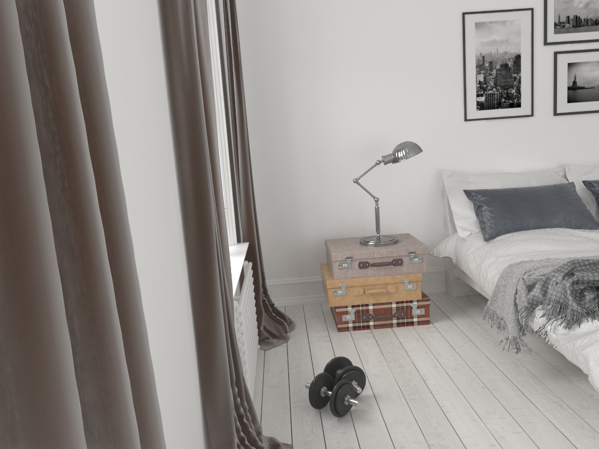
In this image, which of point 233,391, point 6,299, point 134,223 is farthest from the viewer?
point 233,391

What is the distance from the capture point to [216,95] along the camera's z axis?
316cm

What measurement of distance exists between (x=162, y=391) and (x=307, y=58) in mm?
3182

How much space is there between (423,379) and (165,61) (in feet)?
6.88

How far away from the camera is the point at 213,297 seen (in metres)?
1.70

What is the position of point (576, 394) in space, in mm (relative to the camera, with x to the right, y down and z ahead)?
(1341, 826, 2512)

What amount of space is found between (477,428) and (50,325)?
2330mm

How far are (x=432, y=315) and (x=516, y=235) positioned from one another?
2.66 ft

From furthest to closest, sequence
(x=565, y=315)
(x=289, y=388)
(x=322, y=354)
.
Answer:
(x=322, y=354), (x=289, y=388), (x=565, y=315)

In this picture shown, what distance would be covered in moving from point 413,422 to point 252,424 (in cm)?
80

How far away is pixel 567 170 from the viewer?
403 cm

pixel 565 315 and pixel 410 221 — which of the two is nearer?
pixel 565 315

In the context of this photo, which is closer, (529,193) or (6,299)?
(6,299)

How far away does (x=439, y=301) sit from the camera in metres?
4.03

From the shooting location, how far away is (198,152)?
64.3 inches

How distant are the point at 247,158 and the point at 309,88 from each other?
950 mm

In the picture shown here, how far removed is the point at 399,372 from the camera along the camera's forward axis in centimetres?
288

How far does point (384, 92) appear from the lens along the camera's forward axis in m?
4.00

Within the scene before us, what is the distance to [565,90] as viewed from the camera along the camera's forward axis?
405cm

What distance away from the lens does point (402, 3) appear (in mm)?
3903

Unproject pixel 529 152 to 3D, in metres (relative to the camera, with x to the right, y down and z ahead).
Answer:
(1.83, -0.57, 4.12)

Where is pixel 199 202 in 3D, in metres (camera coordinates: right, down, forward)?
(-0.32, -0.07, 1.65)

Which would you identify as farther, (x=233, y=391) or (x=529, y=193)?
(x=529, y=193)
